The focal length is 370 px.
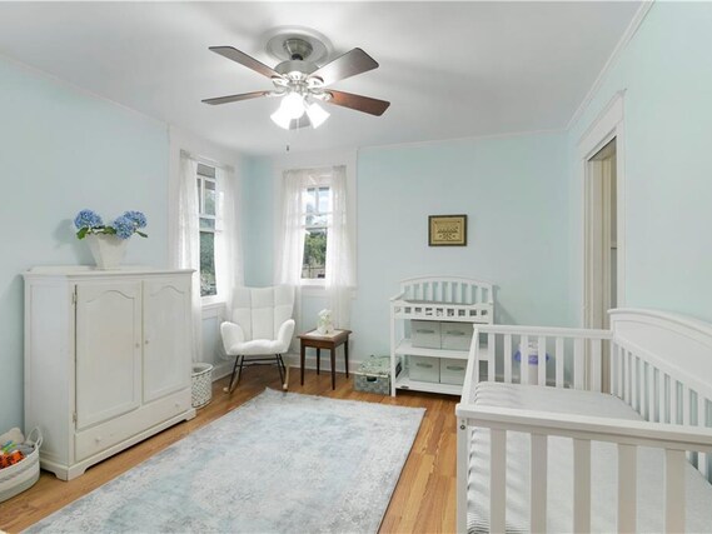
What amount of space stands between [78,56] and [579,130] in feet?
11.1

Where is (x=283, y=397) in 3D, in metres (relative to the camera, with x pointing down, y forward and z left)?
(1.15, 3.29, 0.64)

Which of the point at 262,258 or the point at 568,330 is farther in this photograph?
the point at 262,258

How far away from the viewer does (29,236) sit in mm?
2289

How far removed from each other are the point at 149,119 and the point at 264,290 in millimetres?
1826

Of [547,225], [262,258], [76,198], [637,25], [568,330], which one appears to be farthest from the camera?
[262,258]

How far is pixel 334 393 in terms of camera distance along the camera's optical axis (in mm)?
3399

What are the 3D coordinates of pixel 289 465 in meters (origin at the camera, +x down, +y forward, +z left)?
(1.17, 2.19, 0.39)

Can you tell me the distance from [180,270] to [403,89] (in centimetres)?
211

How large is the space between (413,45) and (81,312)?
2.40 m

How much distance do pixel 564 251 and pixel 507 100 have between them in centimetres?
146

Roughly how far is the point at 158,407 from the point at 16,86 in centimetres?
219

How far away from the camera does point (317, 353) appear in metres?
3.96

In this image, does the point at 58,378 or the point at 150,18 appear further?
the point at 58,378

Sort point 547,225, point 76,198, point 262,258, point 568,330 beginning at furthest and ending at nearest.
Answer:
1. point 262,258
2. point 547,225
3. point 76,198
4. point 568,330

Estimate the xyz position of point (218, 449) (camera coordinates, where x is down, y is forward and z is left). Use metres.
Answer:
(1.17, 2.38, 0.88)

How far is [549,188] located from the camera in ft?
11.0

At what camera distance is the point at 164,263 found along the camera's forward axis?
322cm

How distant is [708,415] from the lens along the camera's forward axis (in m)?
1.22

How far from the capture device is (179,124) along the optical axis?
3250 mm

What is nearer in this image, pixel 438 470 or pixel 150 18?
pixel 150 18

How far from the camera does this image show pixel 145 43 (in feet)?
6.50

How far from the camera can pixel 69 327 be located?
212 centimetres
